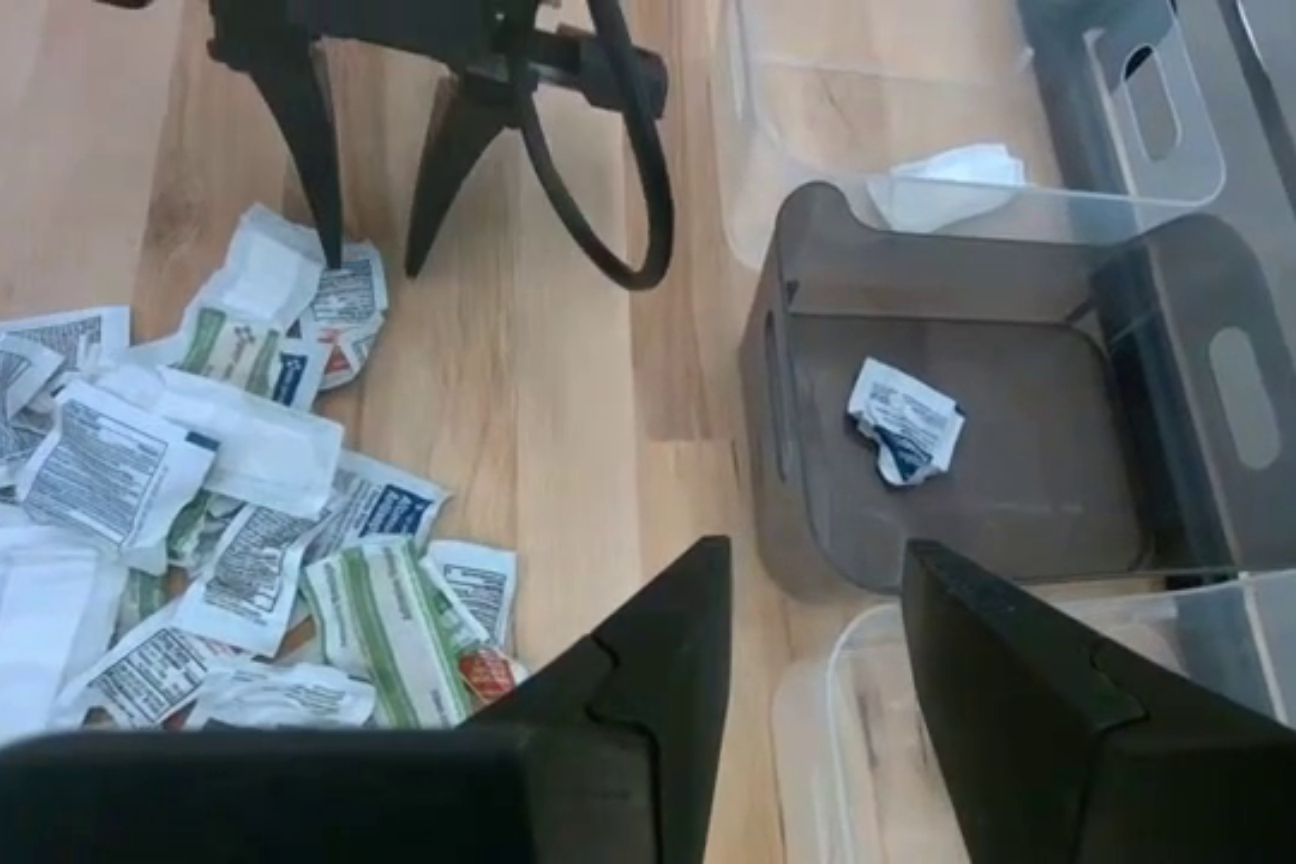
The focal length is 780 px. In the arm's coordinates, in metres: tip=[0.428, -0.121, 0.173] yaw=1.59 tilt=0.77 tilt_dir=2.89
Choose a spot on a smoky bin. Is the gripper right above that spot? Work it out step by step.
Smoky bin: pixel (1033, 411)
Where the gripper would land: (647, 669)
Gap right in the picture ≈ 0.163 m
Gap up in the picture ≈ 0.113 m
Picture right, in the arm's axes = (cos(yaw), sin(yaw)) = (cos(1.59), sin(1.59)) = (-0.019, 1.000)
Picture up, in the arm's axes = (-sin(yaw), cos(yaw)) = (-1.000, -0.019)
Move = gap right * picture right + gap up * picture up = 0.163 * (-0.019, 1.000) + 0.113 * (-1.000, -0.019) = (-0.116, 0.161) m
Goal = tip + move = (0.428, -0.121) + (-0.116, 0.161) = (0.312, 0.040) m
Distance to move = sqrt((-0.116)^2 + 0.161^2) = 0.198 m
Lined up (within 0.02 m)? 0.198 >= 0.02, so no
